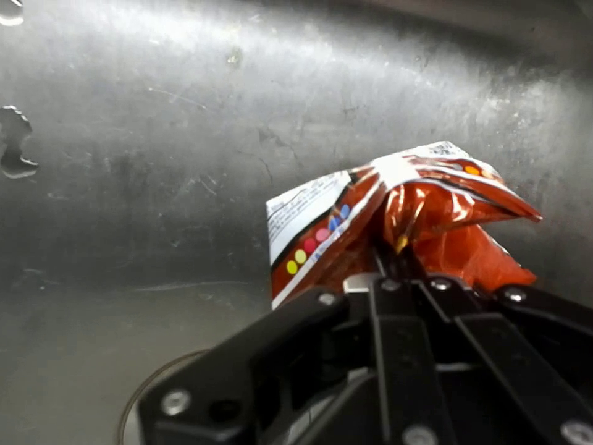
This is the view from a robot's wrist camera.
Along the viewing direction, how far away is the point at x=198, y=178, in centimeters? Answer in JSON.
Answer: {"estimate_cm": 24}
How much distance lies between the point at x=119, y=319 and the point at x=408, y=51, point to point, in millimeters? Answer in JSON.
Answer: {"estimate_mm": 213}
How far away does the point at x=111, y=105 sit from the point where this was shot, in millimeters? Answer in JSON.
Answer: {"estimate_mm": 218}
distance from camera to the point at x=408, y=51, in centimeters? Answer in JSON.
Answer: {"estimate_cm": 24}
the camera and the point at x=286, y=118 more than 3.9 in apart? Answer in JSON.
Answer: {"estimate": true}
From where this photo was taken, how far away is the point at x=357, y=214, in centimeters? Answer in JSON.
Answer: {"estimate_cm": 15}
